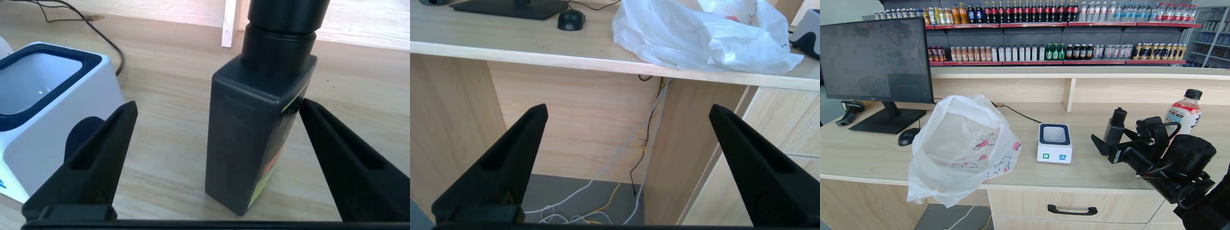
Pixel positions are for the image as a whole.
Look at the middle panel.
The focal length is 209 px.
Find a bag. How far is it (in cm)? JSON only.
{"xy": [699, 32], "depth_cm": 24.2}
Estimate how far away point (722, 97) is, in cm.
42.3
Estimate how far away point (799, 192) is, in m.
0.069
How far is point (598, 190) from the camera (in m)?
1.196
